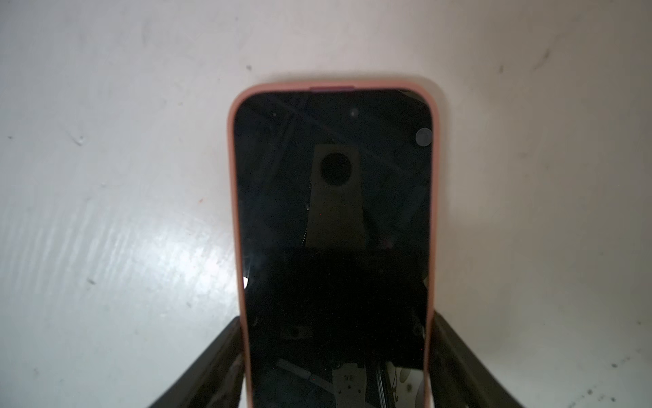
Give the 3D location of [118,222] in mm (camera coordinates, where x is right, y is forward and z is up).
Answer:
(-84, 89, -8)

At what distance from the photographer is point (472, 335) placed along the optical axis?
0.10 m

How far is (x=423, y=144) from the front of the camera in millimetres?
86

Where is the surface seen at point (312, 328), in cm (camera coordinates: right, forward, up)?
(-0.8, 9.4, -4.9)

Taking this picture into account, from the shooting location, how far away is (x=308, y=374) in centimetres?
9.5

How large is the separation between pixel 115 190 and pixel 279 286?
7.2 cm

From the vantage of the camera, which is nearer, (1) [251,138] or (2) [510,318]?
(1) [251,138]

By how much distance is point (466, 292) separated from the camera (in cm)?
10.2

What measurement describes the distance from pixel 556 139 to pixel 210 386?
0.15 metres

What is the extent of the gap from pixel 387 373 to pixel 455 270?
4.9 cm

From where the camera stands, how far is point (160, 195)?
0.09m

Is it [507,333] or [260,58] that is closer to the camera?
[260,58]

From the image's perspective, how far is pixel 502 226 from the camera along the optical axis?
0.10 m

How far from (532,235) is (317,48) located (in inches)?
4.54

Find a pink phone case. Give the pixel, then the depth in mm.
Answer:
(233,176), 86 mm

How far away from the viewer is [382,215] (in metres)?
0.09

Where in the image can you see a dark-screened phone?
(332, 212)

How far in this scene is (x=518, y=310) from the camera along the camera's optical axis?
104mm
